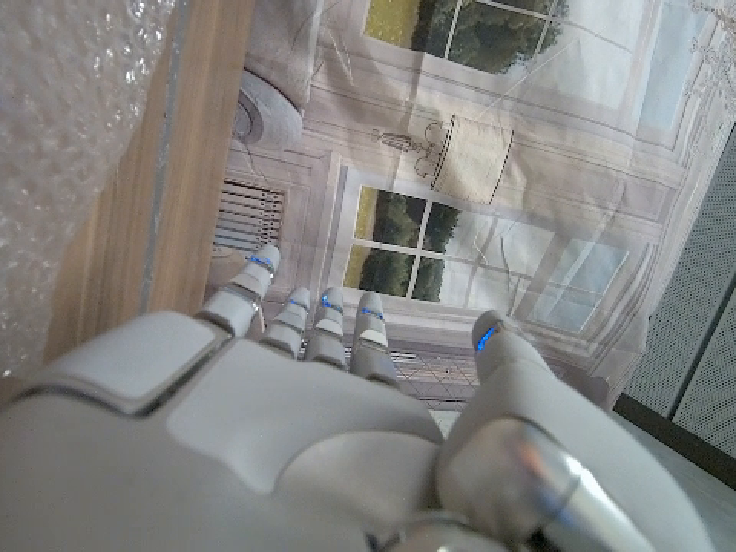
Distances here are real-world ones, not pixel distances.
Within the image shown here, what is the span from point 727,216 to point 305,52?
141.1 centimetres

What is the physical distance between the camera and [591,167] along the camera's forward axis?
592 millimetres

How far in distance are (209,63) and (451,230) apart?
443 millimetres

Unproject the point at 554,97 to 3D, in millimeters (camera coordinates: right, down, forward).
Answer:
(281, -251, 552)

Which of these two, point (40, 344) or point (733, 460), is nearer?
point (40, 344)

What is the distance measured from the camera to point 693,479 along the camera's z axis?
1088 mm

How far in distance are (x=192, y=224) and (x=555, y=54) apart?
21.83 inches

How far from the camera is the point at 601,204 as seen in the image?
24.24 inches

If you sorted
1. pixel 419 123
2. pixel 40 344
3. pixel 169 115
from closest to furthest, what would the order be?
1. pixel 40 344
2. pixel 169 115
3. pixel 419 123

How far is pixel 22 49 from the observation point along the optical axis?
0.11 meters

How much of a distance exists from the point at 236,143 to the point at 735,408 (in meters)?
1.54

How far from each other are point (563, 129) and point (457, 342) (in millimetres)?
377

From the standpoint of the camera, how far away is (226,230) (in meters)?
0.53

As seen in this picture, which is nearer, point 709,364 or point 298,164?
point 298,164

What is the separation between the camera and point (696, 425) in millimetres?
1184

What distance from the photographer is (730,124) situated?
2.185ft

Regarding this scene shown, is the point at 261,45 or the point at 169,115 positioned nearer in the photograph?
the point at 169,115

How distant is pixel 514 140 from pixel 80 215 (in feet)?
1.92

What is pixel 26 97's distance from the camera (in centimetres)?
11.4

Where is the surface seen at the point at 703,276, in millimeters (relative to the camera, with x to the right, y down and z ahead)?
(1087, 5, 1199)

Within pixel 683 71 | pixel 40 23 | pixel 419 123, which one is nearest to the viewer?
pixel 40 23

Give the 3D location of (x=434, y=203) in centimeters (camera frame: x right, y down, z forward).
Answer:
(11.2, -11.6, 60.4)

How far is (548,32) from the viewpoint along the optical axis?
522mm
